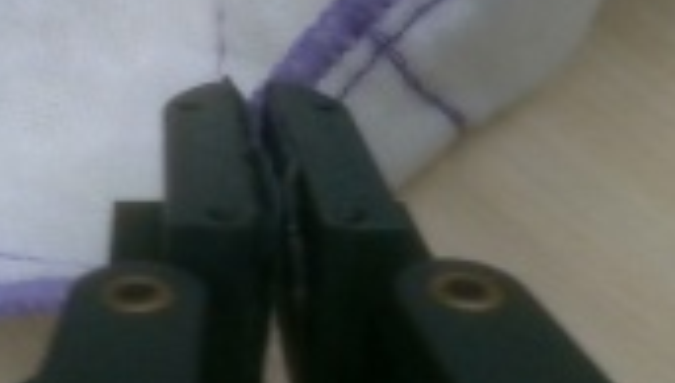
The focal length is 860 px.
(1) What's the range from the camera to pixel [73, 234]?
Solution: 108 millimetres
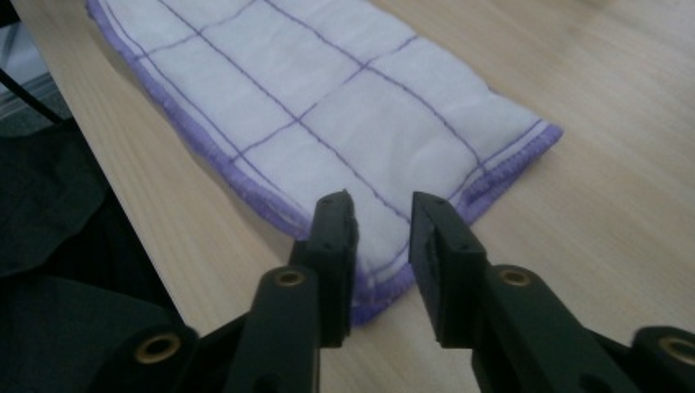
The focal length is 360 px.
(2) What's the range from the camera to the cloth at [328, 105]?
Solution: 188 millimetres
